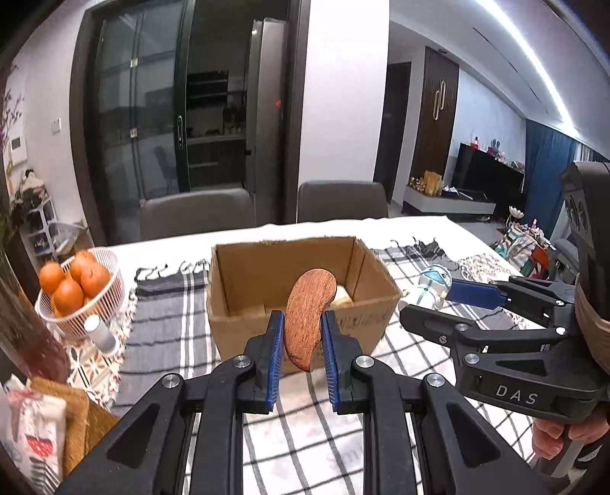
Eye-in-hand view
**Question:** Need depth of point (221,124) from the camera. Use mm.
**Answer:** 2617 mm

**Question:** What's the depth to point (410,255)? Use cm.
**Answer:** 63.1 cm

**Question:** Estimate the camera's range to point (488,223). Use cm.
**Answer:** 301.4 cm

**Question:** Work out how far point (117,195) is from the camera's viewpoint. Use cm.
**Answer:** 123.4 cm

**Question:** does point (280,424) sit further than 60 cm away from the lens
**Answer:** No

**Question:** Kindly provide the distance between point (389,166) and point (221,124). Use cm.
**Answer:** 239.3 cm

